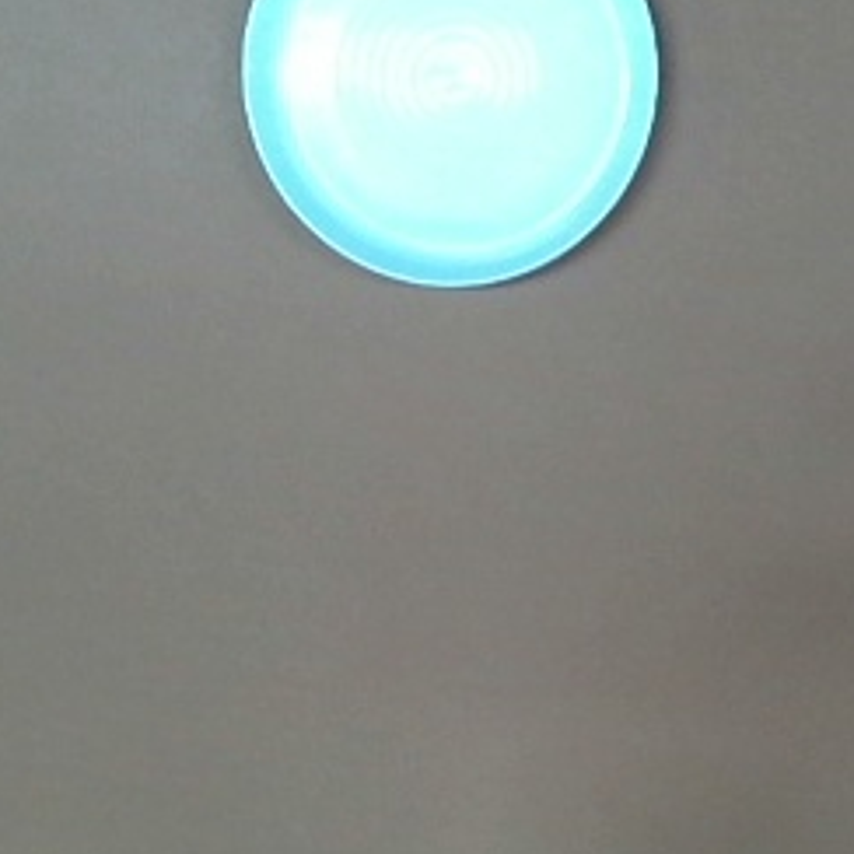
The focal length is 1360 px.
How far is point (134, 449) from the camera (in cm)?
65.7
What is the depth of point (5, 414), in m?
0.657
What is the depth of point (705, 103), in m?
0.613
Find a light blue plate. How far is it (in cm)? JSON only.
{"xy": [446, 43], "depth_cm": 60.6}
